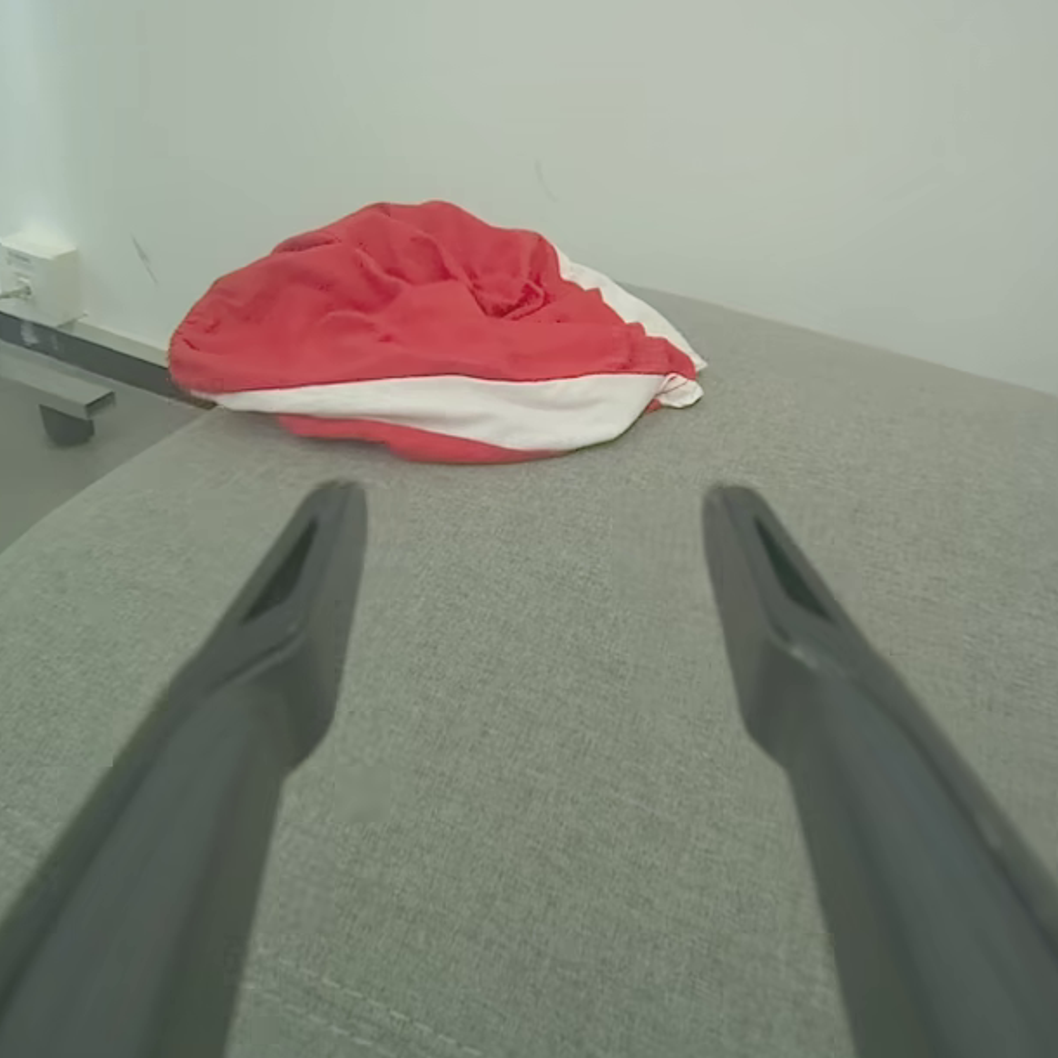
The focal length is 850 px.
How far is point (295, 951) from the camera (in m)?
0.202
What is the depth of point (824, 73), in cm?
65.3
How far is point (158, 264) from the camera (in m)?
0.955
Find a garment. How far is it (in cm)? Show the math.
Pixel: (432, 326)
Opposite edges: (213, 284), (701, 388)
Size in pixels = √((701 - 213)² + (388 - 284)²) = 499 px
True size ≈ 24.6 cm
Distance = focal length × true size / size in pixels = 850 × 24.6 / 499 = 41.9 cm
